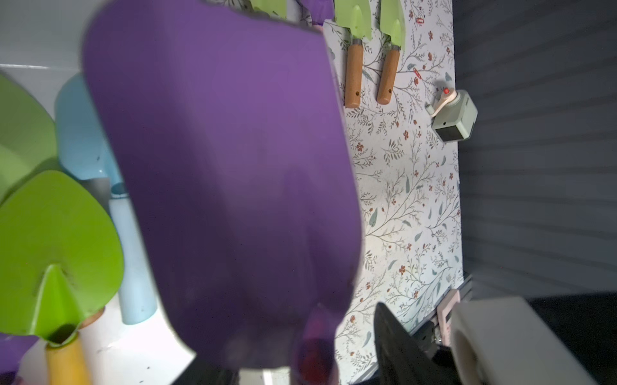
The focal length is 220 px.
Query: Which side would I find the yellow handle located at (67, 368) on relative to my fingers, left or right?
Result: left
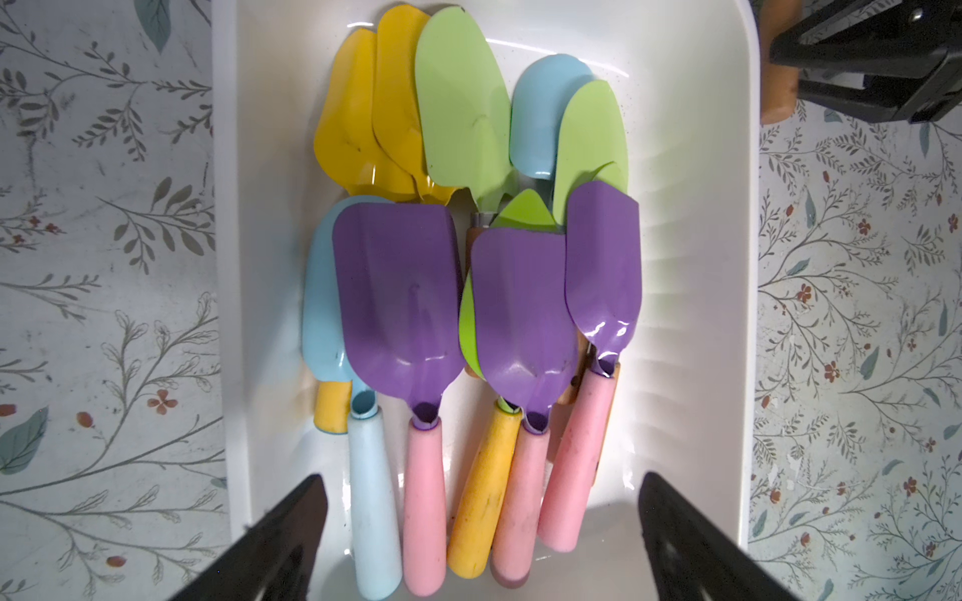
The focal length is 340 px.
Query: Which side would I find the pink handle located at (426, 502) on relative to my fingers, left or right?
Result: left
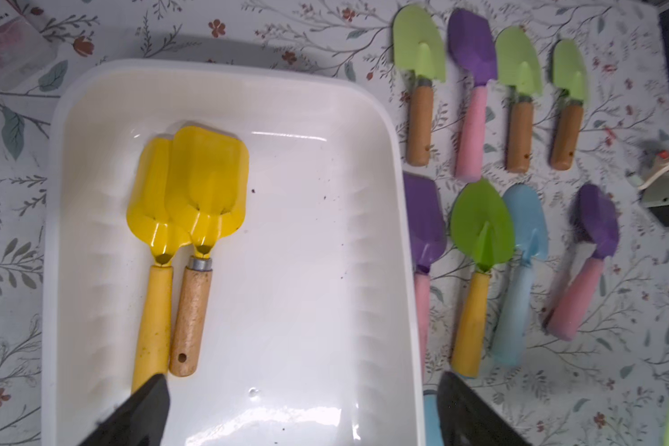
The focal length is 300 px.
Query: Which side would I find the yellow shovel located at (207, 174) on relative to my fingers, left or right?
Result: left
